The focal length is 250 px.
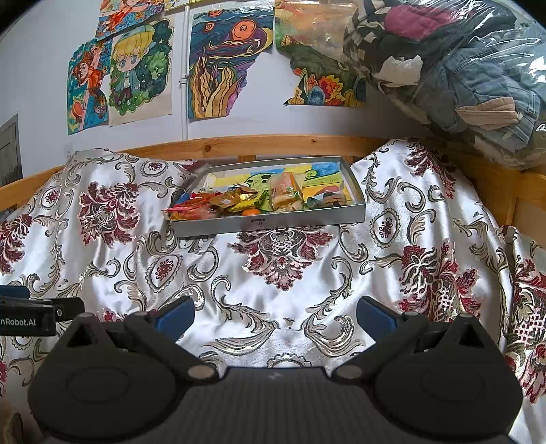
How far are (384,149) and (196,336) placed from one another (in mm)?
523

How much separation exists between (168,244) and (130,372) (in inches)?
17.35

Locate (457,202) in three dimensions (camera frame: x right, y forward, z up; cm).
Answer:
(32.2, 36.2, 6.2)

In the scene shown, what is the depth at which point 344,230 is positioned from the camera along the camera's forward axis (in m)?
0.402

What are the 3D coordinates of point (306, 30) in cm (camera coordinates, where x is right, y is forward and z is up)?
(7.6, 46.2, 50.4)

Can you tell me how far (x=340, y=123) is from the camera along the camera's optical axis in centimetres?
65.4

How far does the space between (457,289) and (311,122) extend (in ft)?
1.942

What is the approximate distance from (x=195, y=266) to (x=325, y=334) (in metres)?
0.216

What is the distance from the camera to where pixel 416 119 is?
47.6 cm

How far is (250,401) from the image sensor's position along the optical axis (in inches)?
1.80

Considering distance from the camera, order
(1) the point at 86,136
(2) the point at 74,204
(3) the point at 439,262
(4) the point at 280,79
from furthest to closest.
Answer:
1. (1) the point at 86,136
2. (4) the point at 280,79
3. (2) the point at 74,204
4. (3) the point at 439,262

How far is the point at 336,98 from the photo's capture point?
62.8cm

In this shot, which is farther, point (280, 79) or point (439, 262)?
point (280, 79)

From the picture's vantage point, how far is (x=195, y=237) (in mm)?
470

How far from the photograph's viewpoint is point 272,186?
1.471 feet

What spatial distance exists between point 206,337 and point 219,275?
103 mm

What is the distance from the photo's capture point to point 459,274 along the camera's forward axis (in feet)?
0.771

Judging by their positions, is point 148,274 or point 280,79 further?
point 280,79

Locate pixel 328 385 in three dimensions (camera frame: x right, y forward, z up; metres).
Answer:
(0.012, 0.050, -0.034)

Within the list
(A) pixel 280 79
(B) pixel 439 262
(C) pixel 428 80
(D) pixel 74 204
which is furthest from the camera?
(A) pixel 280 79

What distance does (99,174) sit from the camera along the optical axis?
1.480 feet

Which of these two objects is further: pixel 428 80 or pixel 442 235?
pixel 428 80

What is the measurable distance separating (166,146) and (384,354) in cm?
73.3
